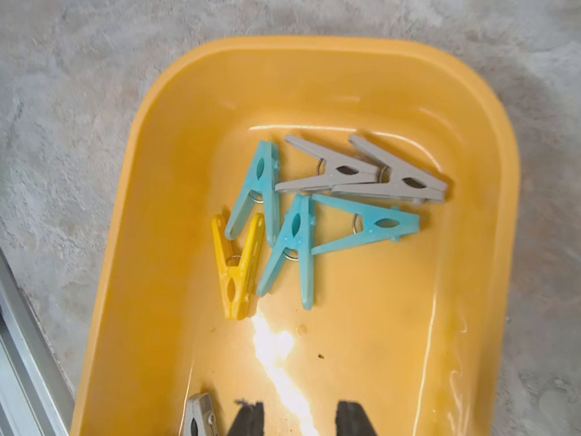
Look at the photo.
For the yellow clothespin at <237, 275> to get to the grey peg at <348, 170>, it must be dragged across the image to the right.
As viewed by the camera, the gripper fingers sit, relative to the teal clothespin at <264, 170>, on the right.
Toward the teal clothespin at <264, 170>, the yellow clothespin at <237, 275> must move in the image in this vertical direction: up.
